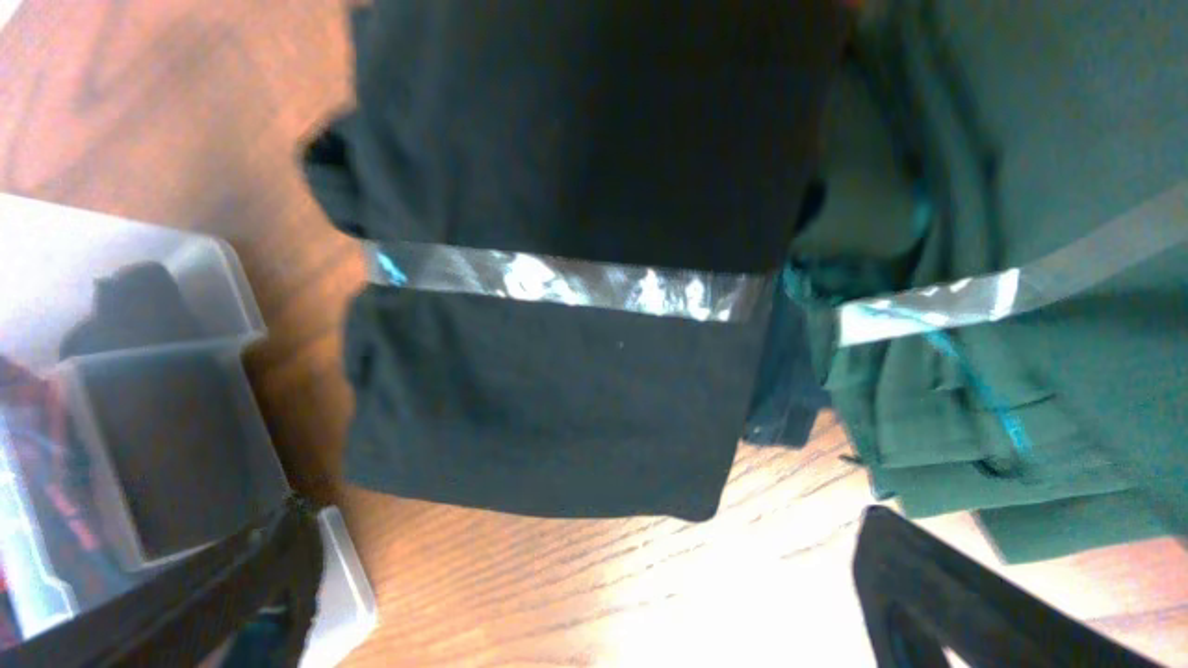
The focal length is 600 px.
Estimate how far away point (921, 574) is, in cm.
7.7
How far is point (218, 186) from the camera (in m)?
0.343
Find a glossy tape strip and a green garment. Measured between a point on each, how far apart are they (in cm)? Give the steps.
Glossy tape strip: at (435, 268), depth: about 16.3 cm
Green garment: at (1045, 80), depth: about 14.1 cm
Difference across the image: about 15.6 cm
Depth difference = 16.3 - 14.1 = 2.2 cm
Straight-line distance = sqrt(difference across the image^2 + depth difference^2) = sqrt(15.6^2 + 2.2^2) = 15.8 cm
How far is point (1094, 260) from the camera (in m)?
0.141
